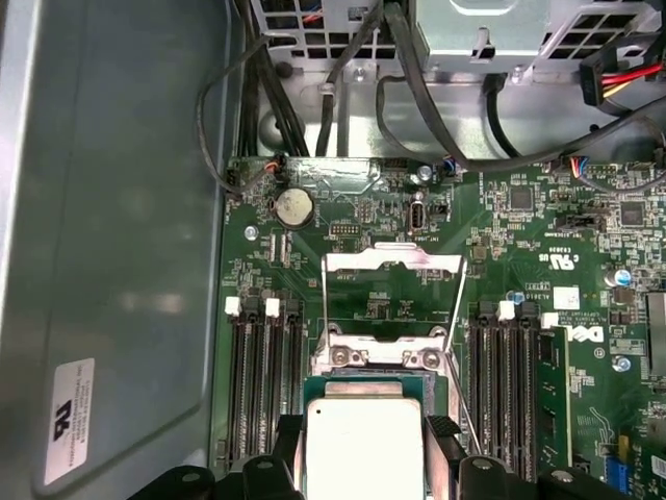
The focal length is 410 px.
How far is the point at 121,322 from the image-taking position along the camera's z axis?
0.136m

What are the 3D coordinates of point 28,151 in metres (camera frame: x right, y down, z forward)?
(-0.062, -0.021, 0.082)

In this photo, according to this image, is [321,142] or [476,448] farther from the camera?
[321,142]

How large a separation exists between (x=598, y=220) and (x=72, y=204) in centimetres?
23.7

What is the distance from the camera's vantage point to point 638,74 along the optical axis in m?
0.178

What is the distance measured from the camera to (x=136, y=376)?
0.481 feet

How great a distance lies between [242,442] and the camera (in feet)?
0.697

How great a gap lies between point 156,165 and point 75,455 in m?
0.101

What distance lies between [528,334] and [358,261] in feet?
0.325

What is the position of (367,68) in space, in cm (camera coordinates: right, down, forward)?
(2.1, -11.3, 24.8)

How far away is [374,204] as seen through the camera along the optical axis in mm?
226

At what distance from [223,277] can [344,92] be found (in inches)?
5.23

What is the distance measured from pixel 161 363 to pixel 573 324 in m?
0.201

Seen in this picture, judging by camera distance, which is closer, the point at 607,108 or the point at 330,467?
the point at 330,467

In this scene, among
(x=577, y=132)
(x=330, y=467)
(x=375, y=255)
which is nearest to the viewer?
(x=330, y=467)

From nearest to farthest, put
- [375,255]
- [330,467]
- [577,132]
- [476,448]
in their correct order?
[330,467] < [375,255] < [476,448] < [577,132]

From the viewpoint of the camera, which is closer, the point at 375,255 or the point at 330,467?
the point at 330,467

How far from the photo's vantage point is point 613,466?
7.84 inches

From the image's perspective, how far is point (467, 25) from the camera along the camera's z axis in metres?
0.149

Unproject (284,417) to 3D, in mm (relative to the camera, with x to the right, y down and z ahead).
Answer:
(-17, 57, 146)

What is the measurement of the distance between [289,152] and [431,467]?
0.593 feet

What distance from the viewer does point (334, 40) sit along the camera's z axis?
0.742 feet

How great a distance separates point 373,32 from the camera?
219mm
